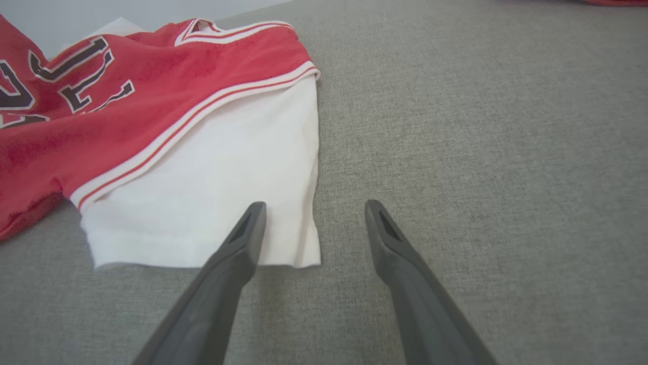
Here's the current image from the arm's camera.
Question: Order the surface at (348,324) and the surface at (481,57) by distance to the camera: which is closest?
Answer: the surface at (348,324)

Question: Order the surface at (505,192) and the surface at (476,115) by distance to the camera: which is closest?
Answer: the surface at (505,192)

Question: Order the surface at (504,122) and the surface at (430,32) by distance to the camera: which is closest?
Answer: the surface at (504,122)

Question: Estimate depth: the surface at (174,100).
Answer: approximately 6.5 in

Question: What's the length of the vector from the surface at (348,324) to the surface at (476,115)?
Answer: approximately 4.9 in

